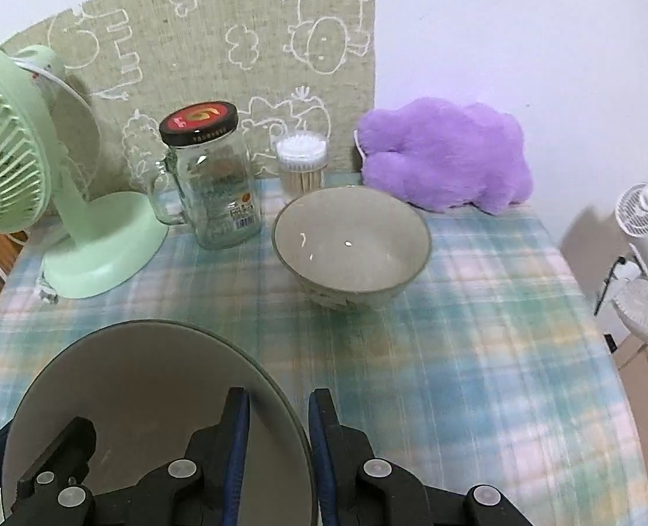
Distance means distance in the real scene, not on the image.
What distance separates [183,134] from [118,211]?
0.602 ft

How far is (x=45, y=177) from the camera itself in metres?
0.21

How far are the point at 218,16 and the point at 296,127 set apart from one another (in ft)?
0.55

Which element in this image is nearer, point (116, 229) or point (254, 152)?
point (116, 229)

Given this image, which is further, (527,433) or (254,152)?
(254,152)

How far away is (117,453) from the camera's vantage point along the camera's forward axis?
11.9 cm

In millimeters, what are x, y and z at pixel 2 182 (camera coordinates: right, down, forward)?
(-225, -69, 178)

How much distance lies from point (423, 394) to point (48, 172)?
1.099 ft

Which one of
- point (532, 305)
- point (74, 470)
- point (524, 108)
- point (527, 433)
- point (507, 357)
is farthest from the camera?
point (524, 108)

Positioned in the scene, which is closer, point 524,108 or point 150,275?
point 150,275

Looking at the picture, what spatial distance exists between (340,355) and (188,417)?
176 mm

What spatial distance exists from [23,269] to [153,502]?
0.47 m

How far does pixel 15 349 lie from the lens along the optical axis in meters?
0.27

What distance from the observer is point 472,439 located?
23.4cm

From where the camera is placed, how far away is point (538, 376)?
0.27 m

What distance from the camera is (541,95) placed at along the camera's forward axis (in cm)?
40.0

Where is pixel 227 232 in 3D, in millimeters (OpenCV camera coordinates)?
(-95, -32, 350)

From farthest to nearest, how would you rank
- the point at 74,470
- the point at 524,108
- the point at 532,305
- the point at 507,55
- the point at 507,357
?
1. the point at 524,108
2. the point at 507,55
3. the point at 532,305
4. the point at 507,357
5. the point at 74,470

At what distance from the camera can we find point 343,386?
0.27 meters

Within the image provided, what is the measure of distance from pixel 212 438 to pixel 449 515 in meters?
0.06

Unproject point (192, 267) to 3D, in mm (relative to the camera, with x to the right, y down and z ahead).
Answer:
(-133, 3, 349)

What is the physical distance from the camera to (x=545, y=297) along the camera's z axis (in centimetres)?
32.7

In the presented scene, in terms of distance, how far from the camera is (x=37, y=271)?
1.148 feet
